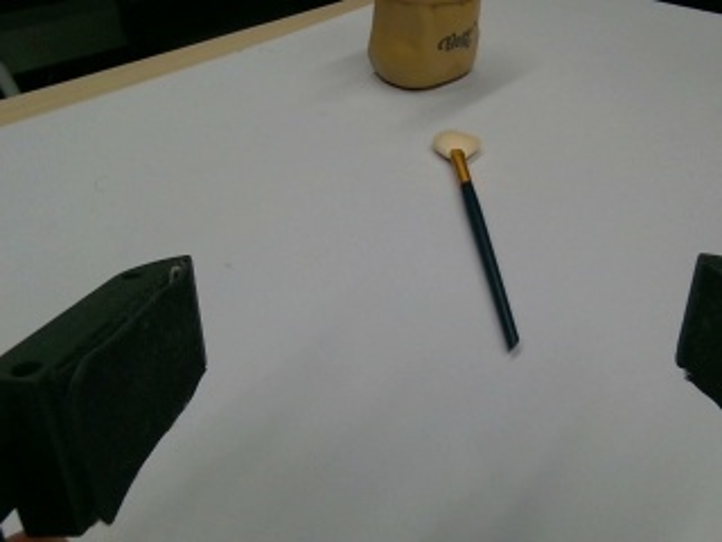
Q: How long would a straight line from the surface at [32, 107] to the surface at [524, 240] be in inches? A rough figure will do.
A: 15 inches.
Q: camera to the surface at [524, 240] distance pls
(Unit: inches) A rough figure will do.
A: 9 inches.
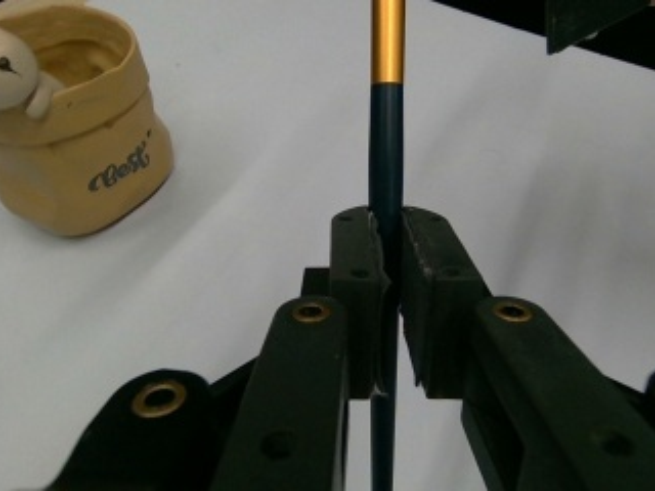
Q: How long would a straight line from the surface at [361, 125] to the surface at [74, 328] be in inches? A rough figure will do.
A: 8 inches.
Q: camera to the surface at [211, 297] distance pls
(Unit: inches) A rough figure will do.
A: 8 inches.
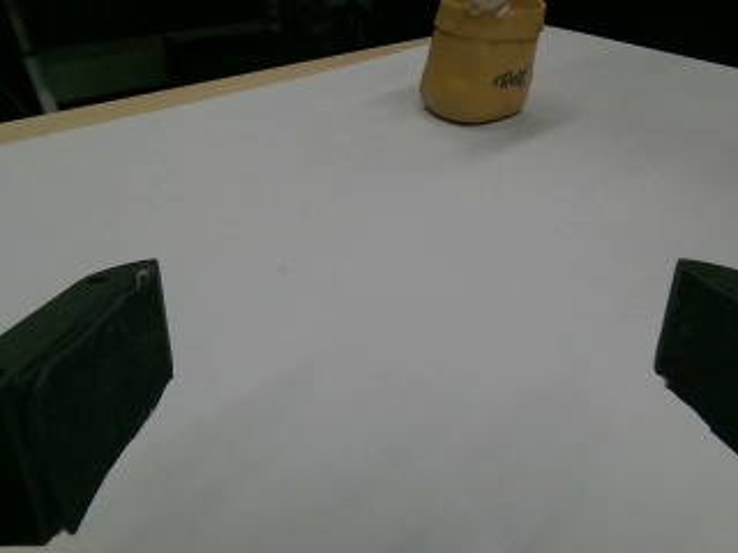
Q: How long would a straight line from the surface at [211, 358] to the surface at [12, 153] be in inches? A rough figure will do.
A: 9 inches.
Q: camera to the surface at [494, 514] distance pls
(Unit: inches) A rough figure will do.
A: 6 inches.
